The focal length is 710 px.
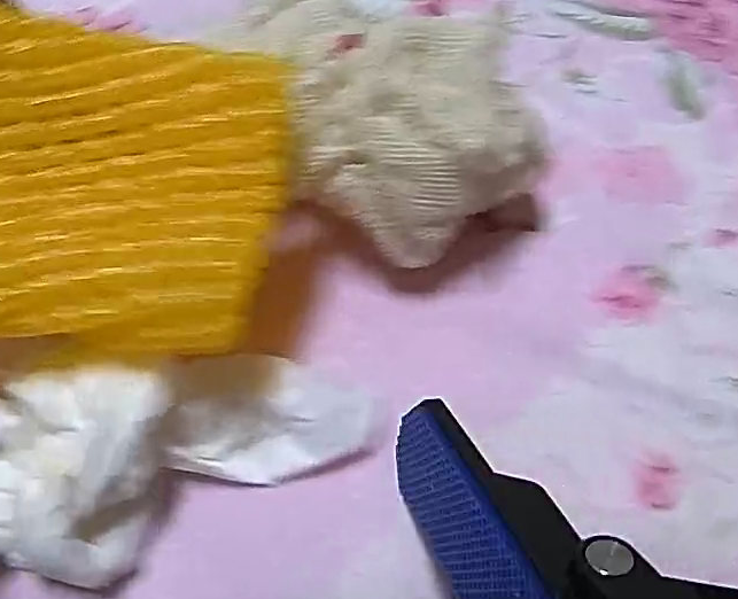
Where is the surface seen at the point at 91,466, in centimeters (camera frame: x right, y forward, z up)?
(-4.4, 10.8, -2.8)

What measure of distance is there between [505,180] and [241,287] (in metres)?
0.058

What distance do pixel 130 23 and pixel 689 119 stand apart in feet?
0.555

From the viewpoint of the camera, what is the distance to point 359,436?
5.04 inches

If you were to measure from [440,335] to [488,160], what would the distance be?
3.5cm

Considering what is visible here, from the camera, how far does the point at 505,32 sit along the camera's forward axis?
0.186 m

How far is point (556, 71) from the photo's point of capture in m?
0.177

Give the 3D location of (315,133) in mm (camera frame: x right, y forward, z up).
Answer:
(-10, 131, 31)

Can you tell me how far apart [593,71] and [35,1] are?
188 mm

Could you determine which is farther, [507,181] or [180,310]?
[507,181]

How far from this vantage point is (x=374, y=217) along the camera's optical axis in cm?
13.6

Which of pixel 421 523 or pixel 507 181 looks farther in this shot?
pixel 507 181

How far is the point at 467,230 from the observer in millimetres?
155

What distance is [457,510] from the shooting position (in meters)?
0.100

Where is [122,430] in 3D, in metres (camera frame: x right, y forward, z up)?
(-0.040, 0.110, -0.022)

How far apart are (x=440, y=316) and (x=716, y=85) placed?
0.106 meters

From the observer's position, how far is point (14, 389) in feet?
0.379

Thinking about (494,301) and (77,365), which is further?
(494,301)

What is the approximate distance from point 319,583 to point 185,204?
0.068m

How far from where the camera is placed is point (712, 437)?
12.3 cm

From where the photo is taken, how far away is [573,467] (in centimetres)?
12.3
